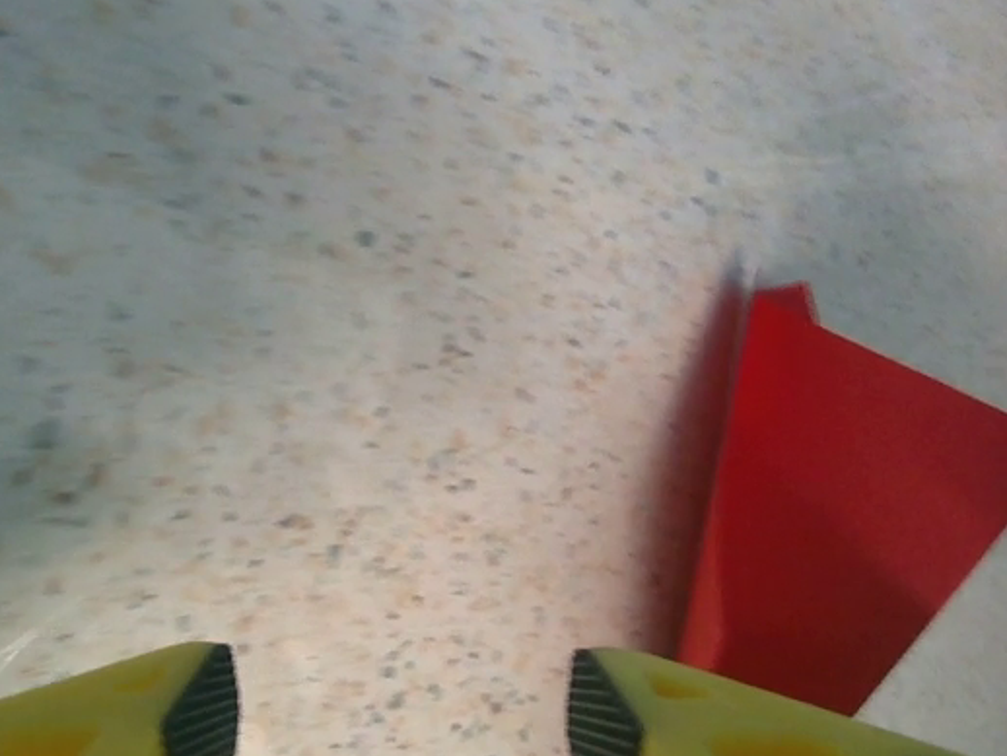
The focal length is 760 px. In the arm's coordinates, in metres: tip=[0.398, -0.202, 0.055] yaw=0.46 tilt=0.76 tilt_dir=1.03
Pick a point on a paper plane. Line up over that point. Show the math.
Paper plane: pixel (840, 512)
Spot straight below the gripper: (242, 586)
Offset right in the picture ≈ 0.144 m
Offset up in the picture ≈ -0.001 m
Picture right, in the arm's axes = (cos(yaw), sin(yaw)) = (cos(0.46), sin(0.46)) = (0.896, 0.444)
Picture up, in the arm's axes = (-sin(yaw), cos(yaw)) = (-0.444, 0.896)
Move = offset right * picture right + offset up * picture up = 0.144 * (0.896, 0.444) + (-0.001) * (-0.444, 0.896) = (0.129, 0.063) m
Target = tip + move = (0.398, -0.202) + (0.129, 0.063) = (0.527, -0.139) m
Distance to move = sqrt(0.129^2 + 0.063^2) = 0.144 m
Lined up before moving (within 0.02 m)? 0.144 >= 0.02, so no
